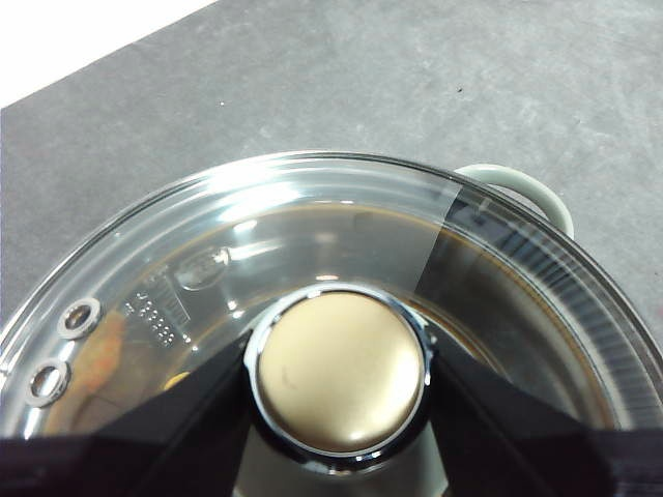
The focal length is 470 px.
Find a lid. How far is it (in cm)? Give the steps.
Pixel: (180, 276)
Edge pixels: (26, 302), (627, 302)
Apparent size = 627 - 26 = 601 px
Actual size ~ 23.5 cm
Depth = focal length * actual size / apparent size = 470 * 23.5 / 601 = 18.4 cm
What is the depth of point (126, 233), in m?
0.195
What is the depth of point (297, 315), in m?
0.113
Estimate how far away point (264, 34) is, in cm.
49.9
